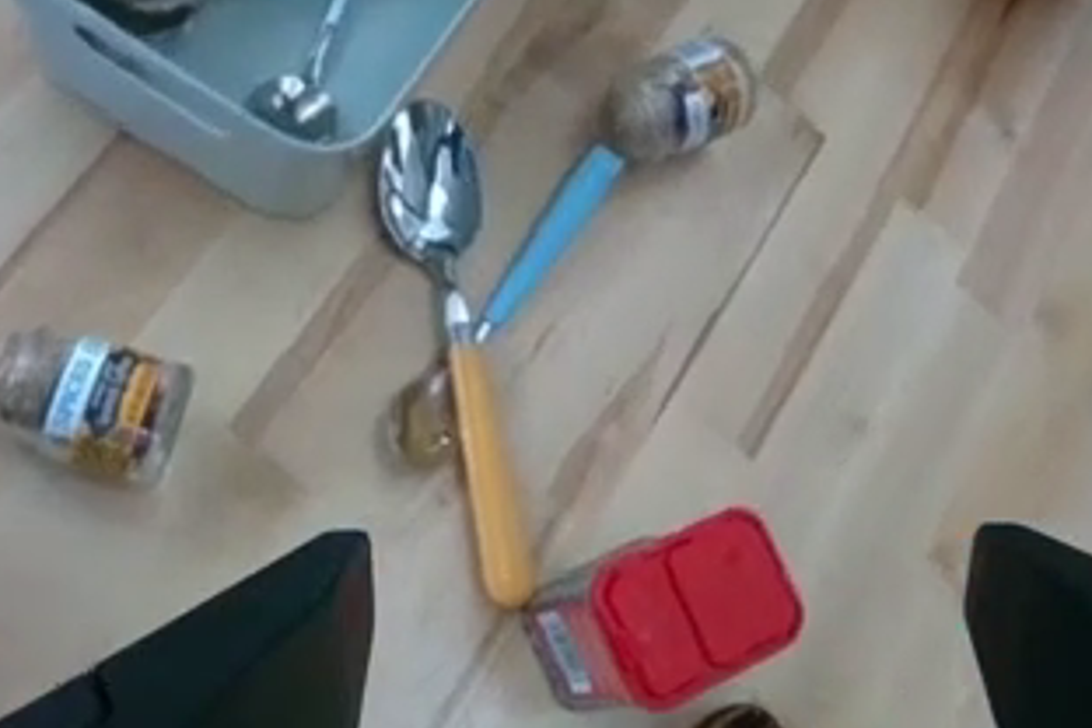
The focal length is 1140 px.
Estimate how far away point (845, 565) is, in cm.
46.6
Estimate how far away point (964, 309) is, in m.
0.522
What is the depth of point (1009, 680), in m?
0.098
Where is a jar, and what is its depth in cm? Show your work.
Location: (78, 393)
Endpoints: (64, 459), (104, 340)
Size in the image = sqrt((104 - 64)**2 + (459 - 340)**2) = 126 px
Real size ~ 3.9 cm
Distance from the camera = focal length * real size / size in the image = 1140 * 3.9 / 126 = 35.3 cm
